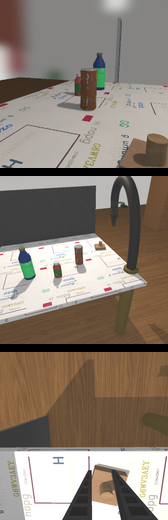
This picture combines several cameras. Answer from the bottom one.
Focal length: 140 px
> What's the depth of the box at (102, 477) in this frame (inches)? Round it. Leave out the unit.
12
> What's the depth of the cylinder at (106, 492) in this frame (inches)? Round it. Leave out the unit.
11
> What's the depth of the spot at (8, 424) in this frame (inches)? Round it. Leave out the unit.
39
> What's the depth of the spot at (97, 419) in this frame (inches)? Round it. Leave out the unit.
37
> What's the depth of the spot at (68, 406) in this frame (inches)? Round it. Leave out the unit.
37
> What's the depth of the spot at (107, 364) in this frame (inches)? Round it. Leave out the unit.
34
